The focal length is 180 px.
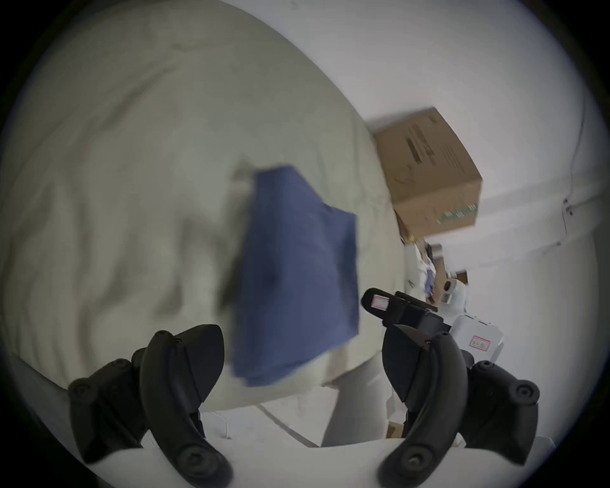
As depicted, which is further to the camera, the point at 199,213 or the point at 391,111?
the point at 391,111

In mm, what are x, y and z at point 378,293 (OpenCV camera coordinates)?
(97, 65, 220)

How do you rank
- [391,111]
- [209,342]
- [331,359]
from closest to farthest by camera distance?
[209,342] → [331,359] → [391,111]

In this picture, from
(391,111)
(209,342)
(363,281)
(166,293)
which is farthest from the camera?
(391,111)

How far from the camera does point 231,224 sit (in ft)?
0.571

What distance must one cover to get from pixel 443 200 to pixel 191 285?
101.0 cm

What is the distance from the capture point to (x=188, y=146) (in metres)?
0.144

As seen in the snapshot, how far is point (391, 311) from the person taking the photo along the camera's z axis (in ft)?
0.662

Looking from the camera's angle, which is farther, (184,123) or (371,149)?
(371,149)

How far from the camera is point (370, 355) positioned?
0.353 meters

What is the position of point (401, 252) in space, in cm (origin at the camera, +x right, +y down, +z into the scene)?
(43.4, 3.3, 74.7)

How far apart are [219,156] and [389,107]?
3.806 ft

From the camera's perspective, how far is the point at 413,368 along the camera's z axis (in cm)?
6.1

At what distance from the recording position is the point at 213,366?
7.5cm

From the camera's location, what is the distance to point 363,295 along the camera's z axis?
9.01 inches

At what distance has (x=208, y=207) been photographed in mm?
157

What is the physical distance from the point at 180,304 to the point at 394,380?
0.527ft

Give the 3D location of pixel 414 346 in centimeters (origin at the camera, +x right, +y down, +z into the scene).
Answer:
(5.1, 4.8, 6.6)

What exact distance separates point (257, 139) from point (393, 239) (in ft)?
2.049

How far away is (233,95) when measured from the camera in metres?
0.198

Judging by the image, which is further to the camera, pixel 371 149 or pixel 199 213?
pixel 371 149

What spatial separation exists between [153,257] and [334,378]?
0.303m

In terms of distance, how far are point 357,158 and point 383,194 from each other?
0.234 m
